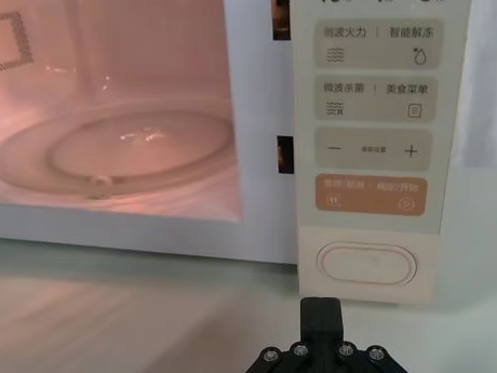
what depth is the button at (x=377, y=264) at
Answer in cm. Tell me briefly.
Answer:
Along the camera's viewing axis, the button at (x=377, y=264) is 24.5 cm out.
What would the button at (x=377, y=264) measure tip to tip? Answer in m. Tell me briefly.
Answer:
The length of the button at (x=377, y=264) is about 0.056 m.
